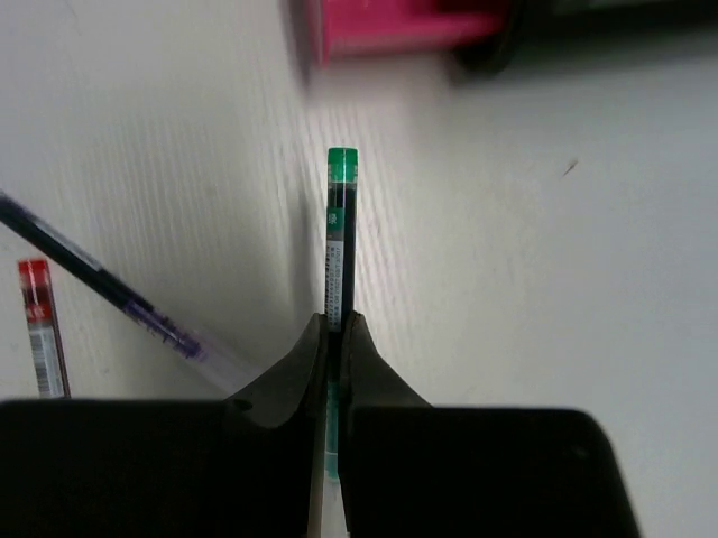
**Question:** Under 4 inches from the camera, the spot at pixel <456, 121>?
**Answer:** no

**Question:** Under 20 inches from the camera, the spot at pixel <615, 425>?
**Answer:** yes

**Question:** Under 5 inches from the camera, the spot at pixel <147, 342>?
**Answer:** no

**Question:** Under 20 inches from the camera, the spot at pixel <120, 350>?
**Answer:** yes

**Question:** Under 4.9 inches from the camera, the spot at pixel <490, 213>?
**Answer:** no

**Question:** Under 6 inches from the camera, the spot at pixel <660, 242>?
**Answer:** no

